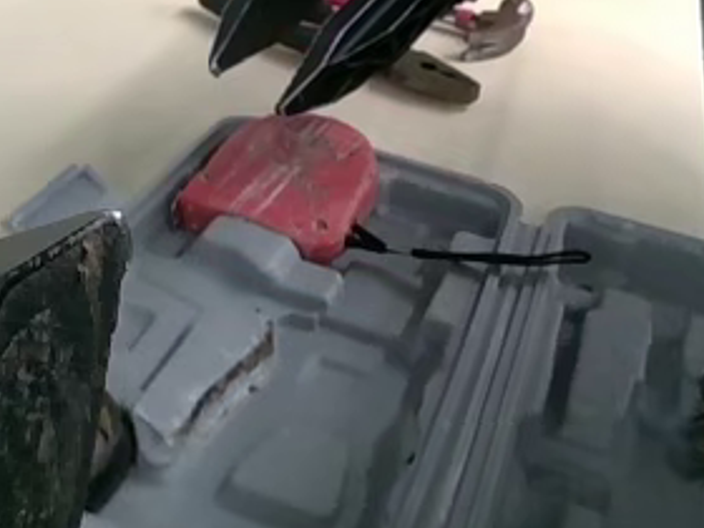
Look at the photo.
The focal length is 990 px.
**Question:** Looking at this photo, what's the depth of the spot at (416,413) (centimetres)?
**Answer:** 25.5 cm

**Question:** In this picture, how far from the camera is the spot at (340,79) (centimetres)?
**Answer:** 33.7 cm

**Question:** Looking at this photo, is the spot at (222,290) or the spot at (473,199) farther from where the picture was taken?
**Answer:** the spot at (473,199)

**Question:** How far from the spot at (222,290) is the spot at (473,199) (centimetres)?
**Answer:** 9.9 cm

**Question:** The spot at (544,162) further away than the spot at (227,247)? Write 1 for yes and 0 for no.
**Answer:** 1

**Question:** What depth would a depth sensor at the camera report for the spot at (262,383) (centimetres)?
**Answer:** 25.9 cm

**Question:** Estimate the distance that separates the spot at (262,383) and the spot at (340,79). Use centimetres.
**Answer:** 12.3 cm

